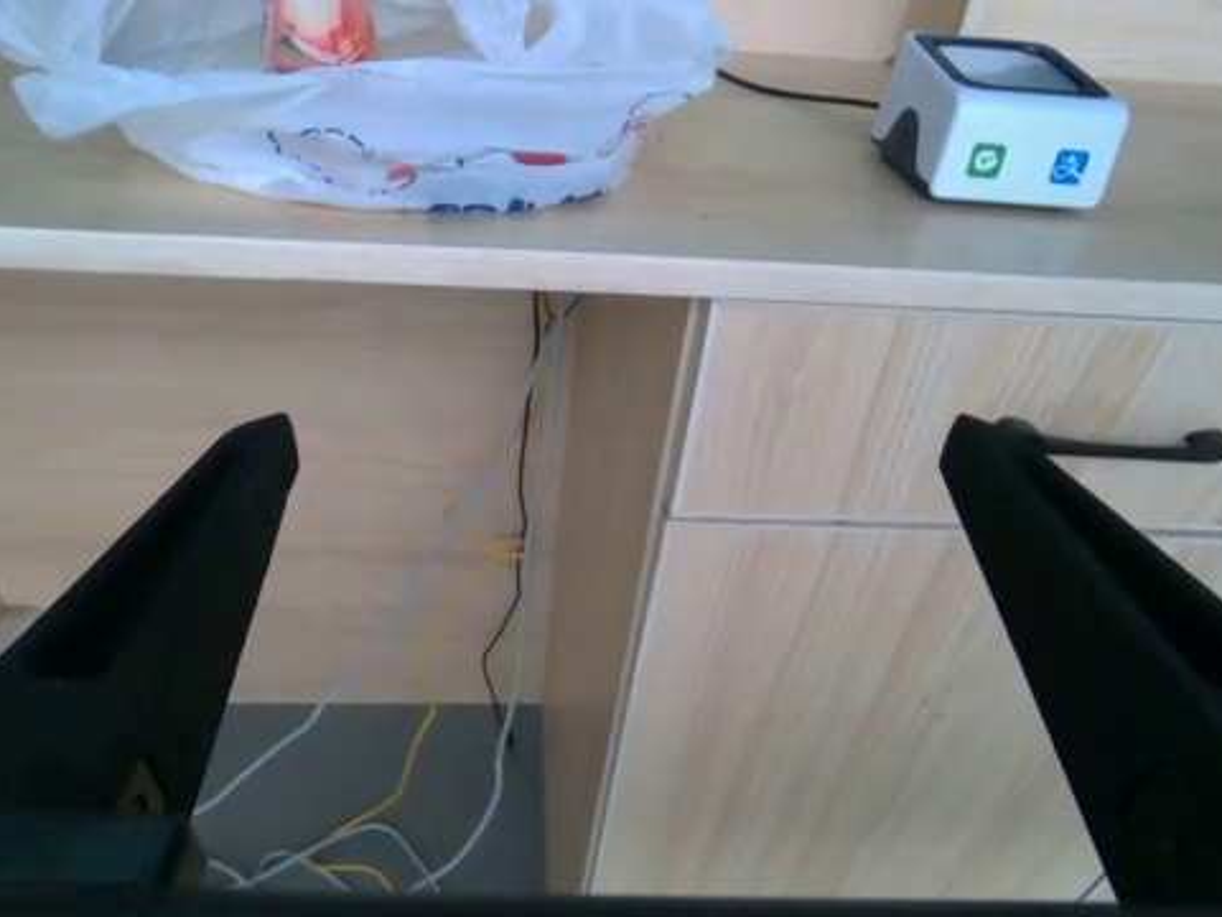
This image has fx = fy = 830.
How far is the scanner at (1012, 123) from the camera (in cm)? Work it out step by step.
Physical span: about 13.2 cm
Edge pixels: (876, 111), (1127, 134)
Span in pixels = sqrt((1127 - 876)^2 + (134 - 111)^2) = 252 px
Depth = focal length * physical span / span in pixels = 830 * 13.2 / 252 = 43.5 cm
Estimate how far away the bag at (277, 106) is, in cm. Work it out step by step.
Physical span: about 28.8 cm
Edge pixels: (24, 106), (675, 106)
Span in pixels = 675 - 24 = 651 px
Depth = focal length * physical span / span in pixels = 830 * 28.8 / 651 = 36.7 cm
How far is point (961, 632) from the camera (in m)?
0.540
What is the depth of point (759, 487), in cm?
45.0
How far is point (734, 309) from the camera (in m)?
0.379
